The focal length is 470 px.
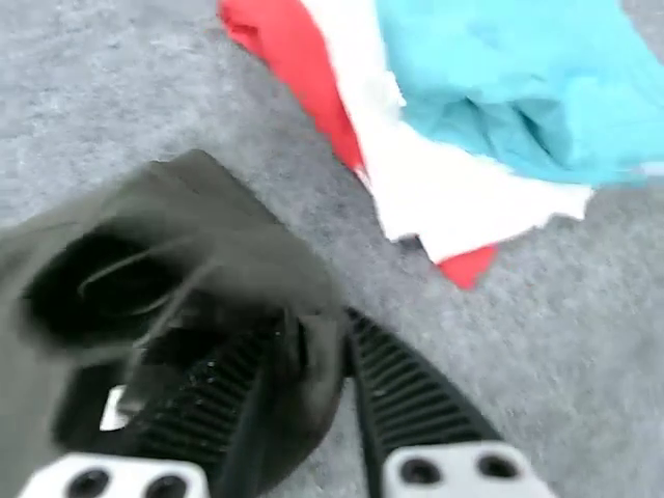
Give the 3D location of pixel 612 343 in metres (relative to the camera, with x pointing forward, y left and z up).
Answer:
(0.251, -0.155, -0.053)

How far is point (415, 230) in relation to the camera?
0.212m

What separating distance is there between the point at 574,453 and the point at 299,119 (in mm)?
212

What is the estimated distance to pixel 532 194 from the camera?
0.763 feet

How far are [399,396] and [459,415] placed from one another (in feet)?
0.039

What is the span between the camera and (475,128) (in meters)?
0.218

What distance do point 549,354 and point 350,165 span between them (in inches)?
5.47

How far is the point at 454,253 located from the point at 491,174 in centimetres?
4.1

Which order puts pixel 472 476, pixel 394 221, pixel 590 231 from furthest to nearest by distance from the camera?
1. pixel 590 231
2. pixel 394 221
3. pixel 472 476

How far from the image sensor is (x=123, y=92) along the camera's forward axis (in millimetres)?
218

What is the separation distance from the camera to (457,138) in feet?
0.710

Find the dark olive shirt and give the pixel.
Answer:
[157,270]

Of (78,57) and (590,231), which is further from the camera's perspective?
(590,231)

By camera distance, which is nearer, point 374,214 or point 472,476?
point 472,476

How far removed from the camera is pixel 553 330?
0.244m

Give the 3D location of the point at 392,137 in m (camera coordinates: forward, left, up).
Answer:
(0.210, -0.032, 0.047)

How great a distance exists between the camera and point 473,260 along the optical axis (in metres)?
0.235

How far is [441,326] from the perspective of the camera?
0.229m
